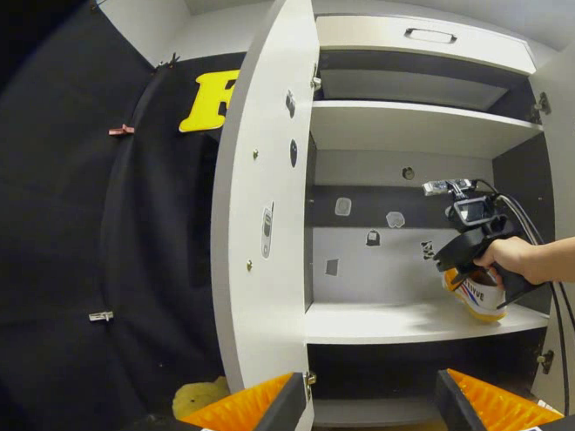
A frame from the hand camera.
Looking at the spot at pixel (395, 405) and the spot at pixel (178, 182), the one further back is the spot at pixel (178, 182).
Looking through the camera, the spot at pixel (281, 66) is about 268 mm away.
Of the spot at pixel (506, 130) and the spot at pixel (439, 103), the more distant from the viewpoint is the spot at pixel (439, 103).
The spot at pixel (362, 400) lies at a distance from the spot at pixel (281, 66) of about 627 mm.
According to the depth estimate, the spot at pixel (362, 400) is 415 mm from the camera.
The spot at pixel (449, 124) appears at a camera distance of 465 mm.
